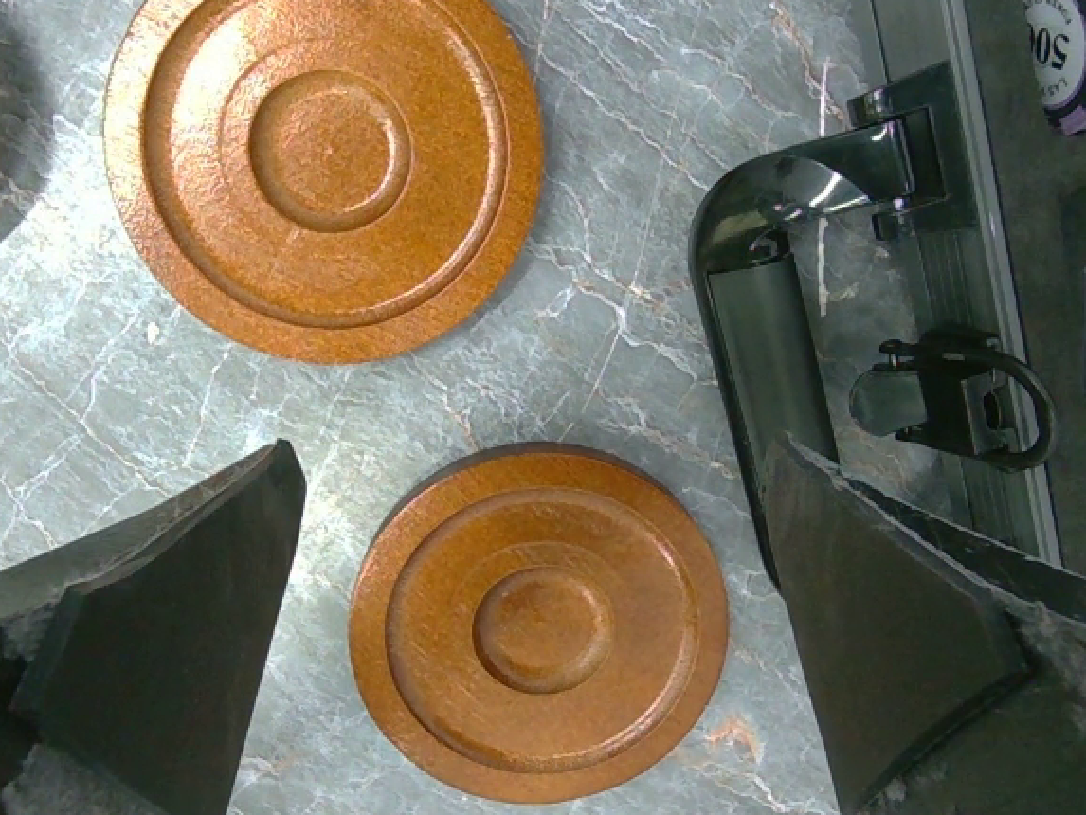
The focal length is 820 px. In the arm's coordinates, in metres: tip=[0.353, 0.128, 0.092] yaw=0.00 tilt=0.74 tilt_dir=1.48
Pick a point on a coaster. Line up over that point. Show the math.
Coaster: pixel (541, 601)
Going straight down, the gripper lands at: (510, 382)
Gap right in the image ~ 0.008 m
Gap up in the image ~ -0.064 m
Image right, in the arm's axes = (cos(yaw), sin(yaw)) = (cos(0.00), sin(0.00)) = (1.000, 0.000)
Image up, in the arm's axes = (-sin(yaw), cos(yaw)) = (0.000, 1.000)
Move = gap right * image right + gap up * image up = 0.008 * (1.000, 0.000) + (-0.064) * (0.000, 1.000) = (0.008, -0.064) m
Goal = tip + move = (0.353, 0.128) + (0.008, -0.064) = (0.361, 0.064) m
Length of the move = sqrt(0.008**2 + (-0.064)**2) = 0.064 m
Lined up before the move (within 0.02 m)? 0.064 >= 0.02, so no
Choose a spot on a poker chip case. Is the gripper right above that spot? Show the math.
Poker chip case: pixel (1066, 186)
Going straight down, the gripper lands at: (510, 382)
Gap right in the image ~ 0.119 m
Gap up in the image ~ 0.052 m
Image right, in the arm's axes = (cos(yaw), sin(yaw)) = (cos(0.00), sin(0.00)) = (1.000, 0.000)
Image up, in the arm's axes = (-sin(yaw), cos(yaw)) = (0.000, 1.000)
Move = gap right * image right + gap up * image up = 0.119 * (1.000, 0.000) + 0.052 * (0.000, 1.000) = (0.119, 0.052) m
Goal = tip + move = (0.353, 0.128) + (0.119, 0.052) = (0.472, 0.180) m
Length of the move = sqrt(0.119**2 + 0.052**2) = 0.130 m
Lined up (within 0.02 m)? 0.130 >= 0.02, so no
